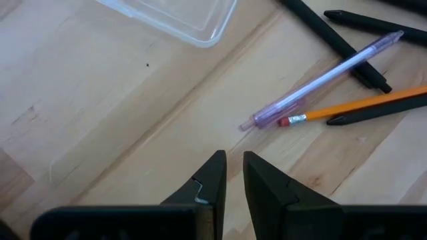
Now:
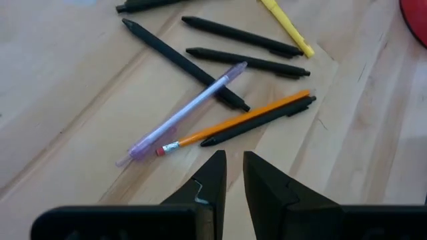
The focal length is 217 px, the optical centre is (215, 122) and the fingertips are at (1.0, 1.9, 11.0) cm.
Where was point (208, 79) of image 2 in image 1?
[348, 50]
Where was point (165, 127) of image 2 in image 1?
[293, 98]
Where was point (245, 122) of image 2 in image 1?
[382, 105]
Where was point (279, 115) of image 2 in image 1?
[423, 103]
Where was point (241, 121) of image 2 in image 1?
[377, 103]
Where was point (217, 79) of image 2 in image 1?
[359, 51]
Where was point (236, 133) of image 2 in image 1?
[370, 116]
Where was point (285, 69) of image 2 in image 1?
out of view
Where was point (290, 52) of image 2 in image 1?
out of view
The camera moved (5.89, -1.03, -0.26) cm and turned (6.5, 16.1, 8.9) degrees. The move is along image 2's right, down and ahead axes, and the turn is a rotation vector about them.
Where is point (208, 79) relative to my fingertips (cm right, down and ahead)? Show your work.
Same point in image 1: (348, 50)
Lens distortion: small
With the camera's turn undone = (348, 50) rotated by (-6.5, -16.1, -8.9) degrees = (264, 70)
Parallax in x = 264 - 208 = 56 px
Pixels from centre = 264 - 215 = 49 px
Depth = (focal length * move right - pixels from centre * move ahead) / parallax = (217 * 5.89 - 49 * (-0.26)) / 56 = (1278.13 - (-12.74)) / 56 = 1290.87 / 56 = 23.1 cm
Right of the camera = (x - centre x) * depth / focal length = (208 - 215) * 23.1 / 217 = -0.7 cm
Down from the camera = (y - centre y) * depth / focal length = (79 - 122) * 23.1 / 217 = -4.6 cm
Offset = (right, down, depth) - fingertips = (-0.7, -4.6, 23.1) - (1.0, 1.9, 11.0) = (-1.7, -6.5, 12.1) cm
Would the fingertips close on that exact spot? no
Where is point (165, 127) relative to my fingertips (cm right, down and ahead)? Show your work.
Same point in image 1: (293, 98)
Lens distortion: small
With the camera's turn undone = (293, 98) rotated by (-6.5, -16.1, -8.9) degrees = (226, 117)
Parallax in x = 226 - 165 = 61 px
Pixels from centre = 226 - 215 = 11 px
Depth = (focal length * move right - pixels from centre * move ahead) / parallax = (217 * 5.89 - 11 * (-0.26)) / 61 = (1278.13 - (-2.86)) / 61 = 1280.99 / 61 = 21.0 cm
Right of the camera = (x - centre x) * depth / focal length = (165 - 215) * 21.0 / 217 = -4.8 cm
Down from the camera = (y - centre y) * depth / focal length = (127 - 122) * 21.0 / 217 = 0.5 cm
Offset = (right, down, depth) - fingertips = (-4.8, 0.5, 21.0) - (1.0, 1.9, 11.0) = (-5.8, -1.4, 10.0) cm
Would the fingertips close on that exact spot? no
